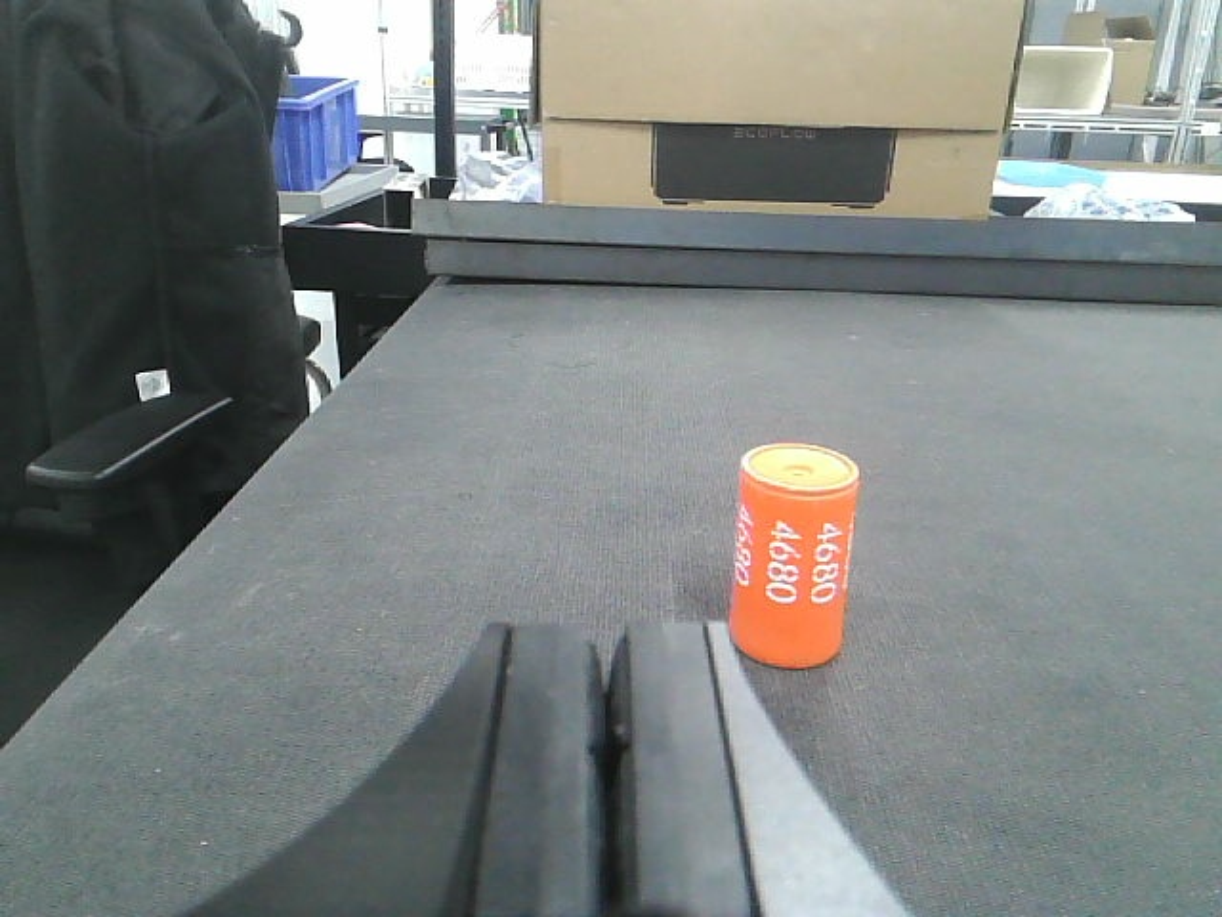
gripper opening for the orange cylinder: 0.045 m
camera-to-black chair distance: 0.813 m
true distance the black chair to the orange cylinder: 0.659 m
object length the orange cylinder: 0.088 m
